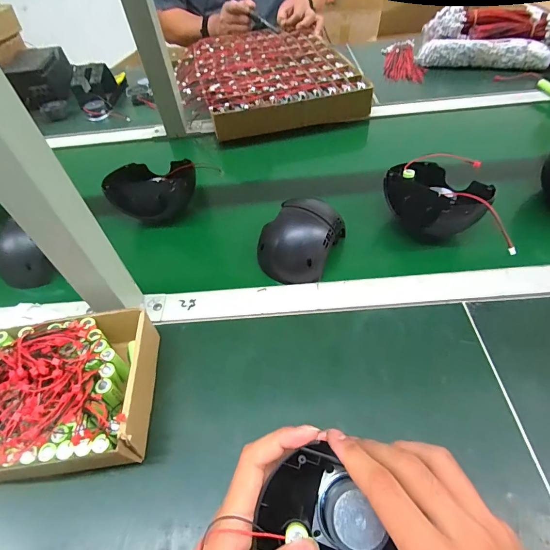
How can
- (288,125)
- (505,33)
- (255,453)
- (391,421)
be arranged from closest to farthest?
(255,453) < (391,421) < (288,125) < (505,33)

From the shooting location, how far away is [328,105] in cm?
66.1

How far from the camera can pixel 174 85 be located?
0.65 metres

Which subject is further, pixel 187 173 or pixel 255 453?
pixel 187 173

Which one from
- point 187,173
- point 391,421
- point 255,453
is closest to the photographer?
point 255,453

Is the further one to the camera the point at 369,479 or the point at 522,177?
the point at 522,177

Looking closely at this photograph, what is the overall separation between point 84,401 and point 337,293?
0.28 meters

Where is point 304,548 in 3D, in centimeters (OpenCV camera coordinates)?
(1.7, 16.0, 20.5)

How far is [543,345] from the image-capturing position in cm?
36.2

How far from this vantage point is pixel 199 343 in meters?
0.40

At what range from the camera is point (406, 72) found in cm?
80.8

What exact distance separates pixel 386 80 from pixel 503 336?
67.6 cm

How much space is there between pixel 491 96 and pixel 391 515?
2.707ft

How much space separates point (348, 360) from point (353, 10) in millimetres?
1807

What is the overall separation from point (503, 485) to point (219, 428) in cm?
24.5

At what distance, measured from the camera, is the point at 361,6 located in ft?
5.20

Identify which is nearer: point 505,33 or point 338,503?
point 338,503

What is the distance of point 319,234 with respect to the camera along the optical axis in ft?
1.40

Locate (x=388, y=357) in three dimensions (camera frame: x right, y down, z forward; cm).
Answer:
(11.9, 8.6, 36.7)

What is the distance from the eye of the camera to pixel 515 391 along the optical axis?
1.107ft

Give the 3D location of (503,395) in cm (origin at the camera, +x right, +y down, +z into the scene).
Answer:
(21.7, 11.4, 33.3)

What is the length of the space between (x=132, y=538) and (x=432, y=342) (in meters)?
0.33

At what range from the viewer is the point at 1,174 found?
0.26 m
